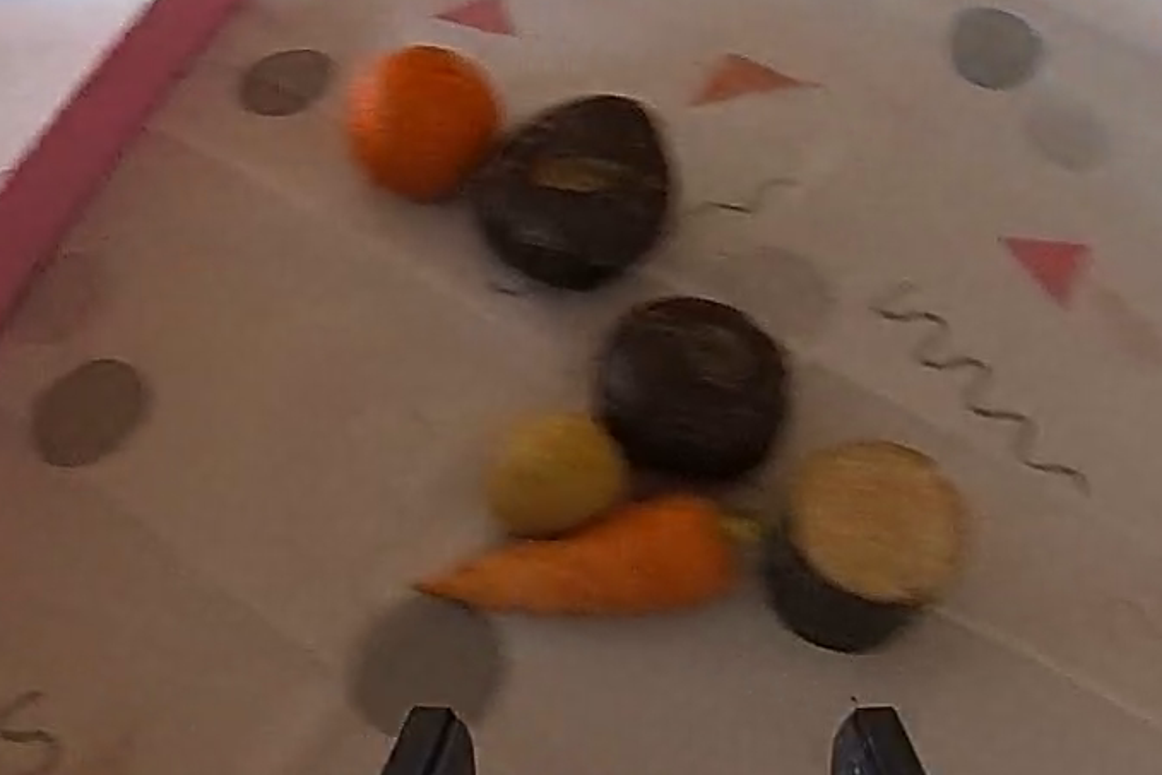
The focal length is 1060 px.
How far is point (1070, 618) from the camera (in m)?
0.21
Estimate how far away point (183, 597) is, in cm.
20.0
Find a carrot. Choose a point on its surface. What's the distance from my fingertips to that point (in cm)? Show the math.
Where the fingertips would meet: at (658, 743), depth ≈ 12.9 cm
Carrot: at (668, 553), depth ≈ 19.6 cm
Forward = object depth - fingertip depth = 19.6 - 12.9 = 6.7 cm
Right of the fingertips ≈ 0.2 cm
Down from the fingertips ≈ -1.8 cm
Straight-line distance = sqrt(forward^2 + right^2 + down^2) = sqrt(6.7^2 + 0.2^2 + (-1.8)^2) = 6.9 cm
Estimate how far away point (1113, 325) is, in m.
0.26
